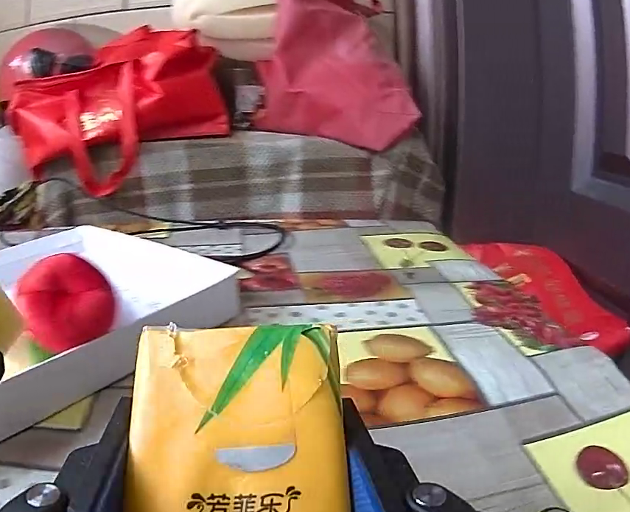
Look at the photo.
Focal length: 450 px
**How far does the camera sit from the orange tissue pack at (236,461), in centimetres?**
That's 8.5 cm.

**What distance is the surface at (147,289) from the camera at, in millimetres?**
Roughly 415 mm from the viewpoint.

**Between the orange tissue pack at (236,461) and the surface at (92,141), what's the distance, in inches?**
Somewhere around 29.1 in.

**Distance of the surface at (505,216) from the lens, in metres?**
Depth: 0.816 m.

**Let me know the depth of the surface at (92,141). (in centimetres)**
Roughly 68.7 cm.

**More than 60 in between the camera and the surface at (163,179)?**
nope

